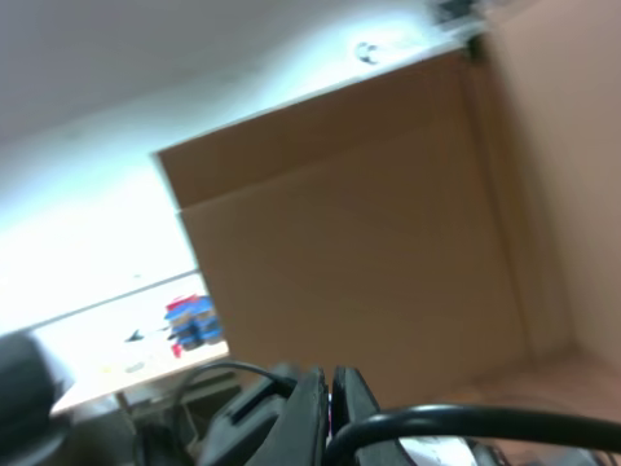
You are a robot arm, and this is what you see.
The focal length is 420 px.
Of the two, the cardboard box at (x=378, y=220) and point (x=106, y=425), the farther is point (x=106, y=425).
Point (x=145, y=255) lies at roughly 229 cm from the camera.
The depth of point (x=83, y=364) is 242 cm.
The straight-line distance between point (x=483, y=34) and the cardboard box at (x=378, y=220) is 48 cm.
Of point (x=7, y=269) and point (x=422, y=162), the one farther from the camera is point (x=7, y=269).
The estimated depth of point (x=483, y=34) from the camera is 91 cm.
